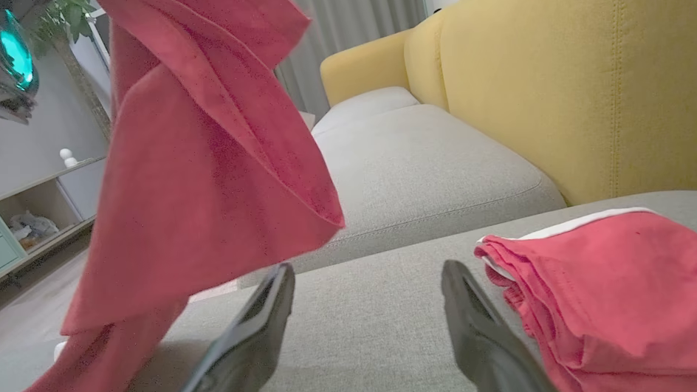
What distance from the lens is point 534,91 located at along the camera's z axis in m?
0.63

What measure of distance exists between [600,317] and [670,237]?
0.12 metres

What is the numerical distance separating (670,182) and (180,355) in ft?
2.01

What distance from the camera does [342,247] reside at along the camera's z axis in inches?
22.00

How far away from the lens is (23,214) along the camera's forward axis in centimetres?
227.3

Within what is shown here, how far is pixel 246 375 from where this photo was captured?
7.1cm

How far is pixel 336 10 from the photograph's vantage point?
332.6cm

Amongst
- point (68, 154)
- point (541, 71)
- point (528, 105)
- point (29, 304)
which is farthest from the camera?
point (68, 154)

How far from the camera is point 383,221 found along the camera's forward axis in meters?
0.56

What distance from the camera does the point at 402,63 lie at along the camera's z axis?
258.5 cm

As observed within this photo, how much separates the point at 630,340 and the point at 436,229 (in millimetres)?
388

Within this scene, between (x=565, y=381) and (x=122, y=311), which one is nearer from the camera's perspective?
(x=565, y=381)

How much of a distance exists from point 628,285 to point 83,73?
369.3 cm

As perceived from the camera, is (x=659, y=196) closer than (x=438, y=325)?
No

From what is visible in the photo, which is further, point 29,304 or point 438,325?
point 29,304

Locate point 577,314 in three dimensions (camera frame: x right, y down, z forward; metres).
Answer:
(0.116, 0.059, 0.172)

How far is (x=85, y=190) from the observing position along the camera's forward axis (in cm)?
246.4

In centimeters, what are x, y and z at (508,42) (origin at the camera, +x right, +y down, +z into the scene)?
(30.8, -29.4, 72.4)

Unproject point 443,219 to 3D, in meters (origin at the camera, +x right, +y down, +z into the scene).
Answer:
(0.143, 0.036, 0.543)

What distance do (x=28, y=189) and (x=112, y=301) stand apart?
9.257 ft

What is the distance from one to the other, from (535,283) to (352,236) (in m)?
0.38

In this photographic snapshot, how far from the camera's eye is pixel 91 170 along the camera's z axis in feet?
8.39

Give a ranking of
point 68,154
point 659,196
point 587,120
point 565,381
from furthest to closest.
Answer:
point 68,154
point 587,120
point 659,196
point 565,381
